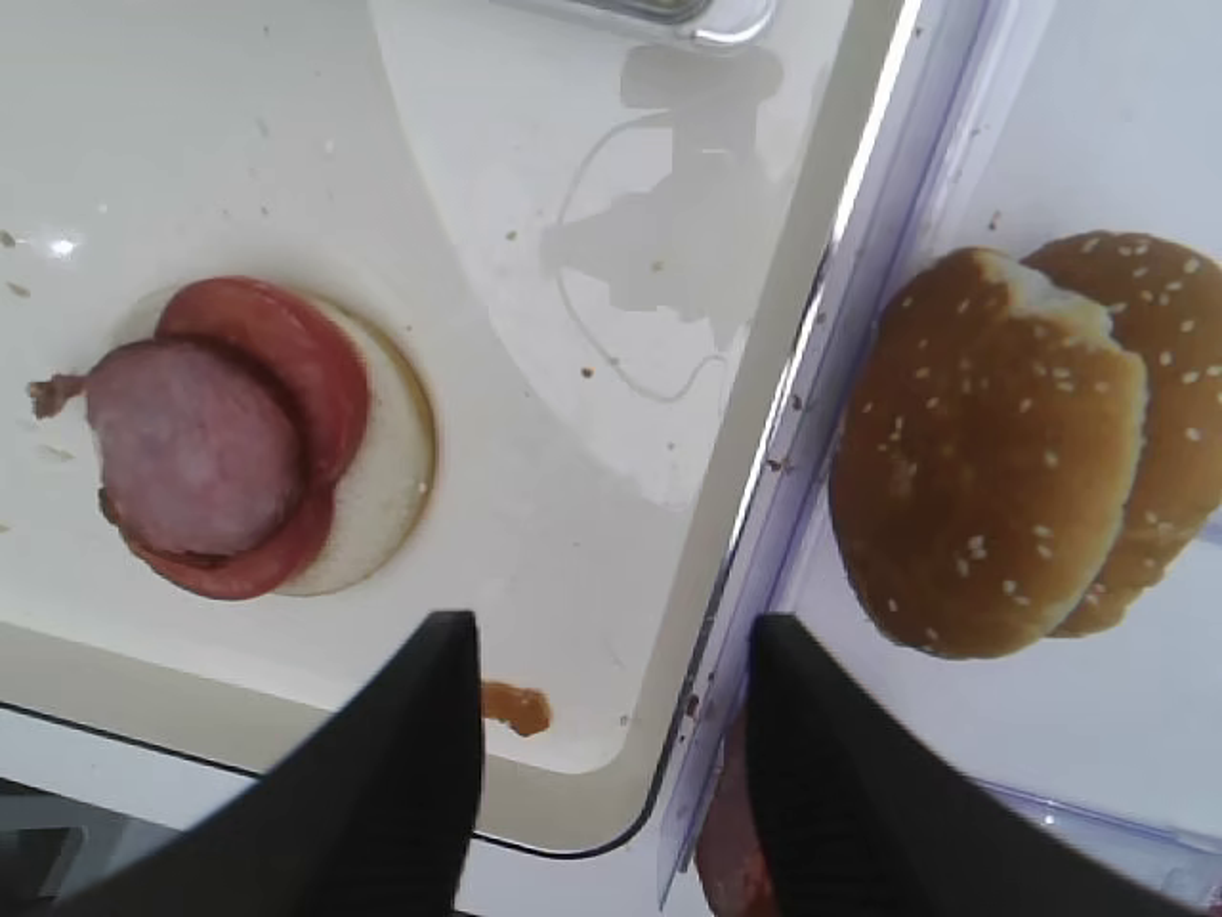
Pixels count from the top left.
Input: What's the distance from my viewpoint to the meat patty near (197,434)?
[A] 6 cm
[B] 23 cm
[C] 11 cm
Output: B
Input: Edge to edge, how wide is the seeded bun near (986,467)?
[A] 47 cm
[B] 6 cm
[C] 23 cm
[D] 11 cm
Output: B
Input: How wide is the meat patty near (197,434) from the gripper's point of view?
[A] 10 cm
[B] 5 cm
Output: B
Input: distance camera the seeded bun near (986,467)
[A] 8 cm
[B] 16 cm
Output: B
